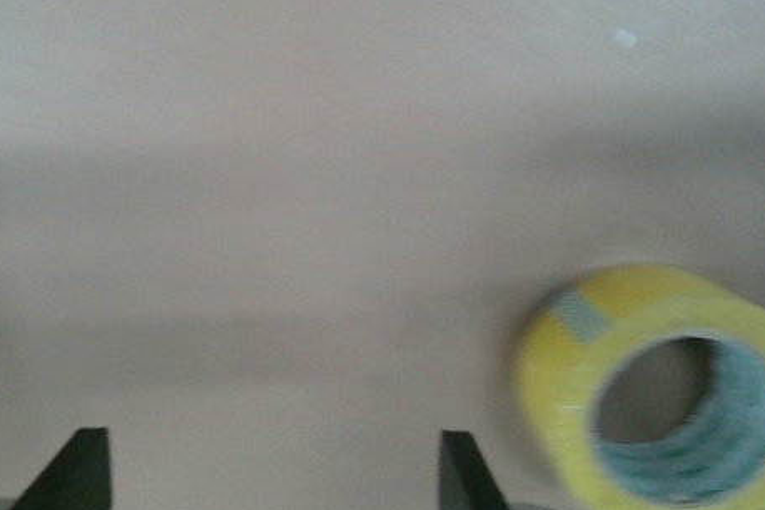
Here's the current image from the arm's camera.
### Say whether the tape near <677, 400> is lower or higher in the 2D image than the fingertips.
higher

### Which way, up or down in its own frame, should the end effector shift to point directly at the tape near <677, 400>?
down

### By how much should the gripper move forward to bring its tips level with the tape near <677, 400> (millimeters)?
139

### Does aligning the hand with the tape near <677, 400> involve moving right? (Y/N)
Y

